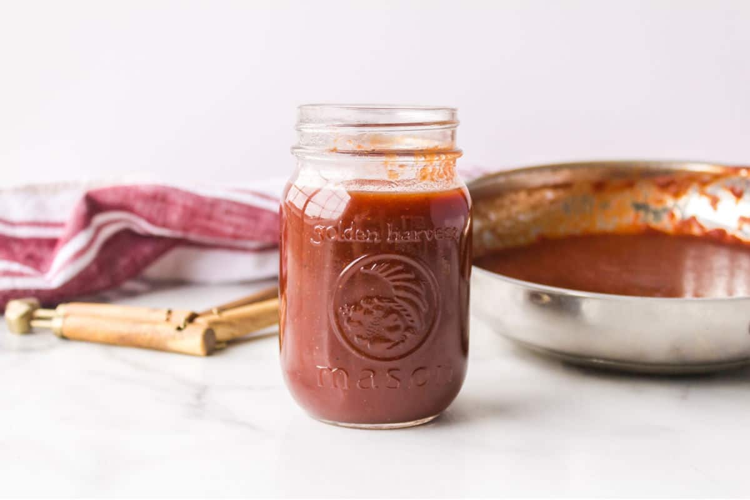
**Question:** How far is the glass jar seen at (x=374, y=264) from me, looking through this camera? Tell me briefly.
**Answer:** Maybe 55.1 cm.

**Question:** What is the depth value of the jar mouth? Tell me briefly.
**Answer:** Maybe 55.7 cm.

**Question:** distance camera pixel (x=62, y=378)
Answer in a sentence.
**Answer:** The camera is 64.7 cm from pixel (x=62, y=378).

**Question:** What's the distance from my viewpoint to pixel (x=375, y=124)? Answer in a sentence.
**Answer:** It's roughly 55.5 cm from the lens.

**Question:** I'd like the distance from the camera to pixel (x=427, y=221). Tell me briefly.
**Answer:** Close to 55.1 cm.

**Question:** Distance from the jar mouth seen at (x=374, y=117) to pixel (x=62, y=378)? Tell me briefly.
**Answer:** approx 20.6 cm

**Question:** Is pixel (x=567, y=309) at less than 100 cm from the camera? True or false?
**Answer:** true

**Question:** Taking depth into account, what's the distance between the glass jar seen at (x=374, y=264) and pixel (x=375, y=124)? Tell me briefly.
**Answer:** Looks like 5.7 cm.

